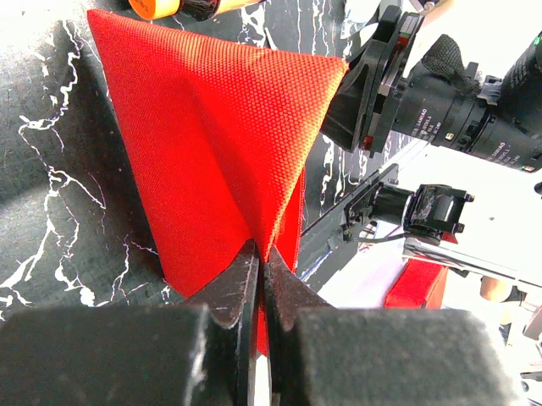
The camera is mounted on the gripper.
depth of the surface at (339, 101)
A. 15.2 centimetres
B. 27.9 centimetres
B
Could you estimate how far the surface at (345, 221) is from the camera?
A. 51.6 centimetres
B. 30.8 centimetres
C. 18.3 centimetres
A
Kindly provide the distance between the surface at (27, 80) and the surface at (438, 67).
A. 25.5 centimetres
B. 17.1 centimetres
A
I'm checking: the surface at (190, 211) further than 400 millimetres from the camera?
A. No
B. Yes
A
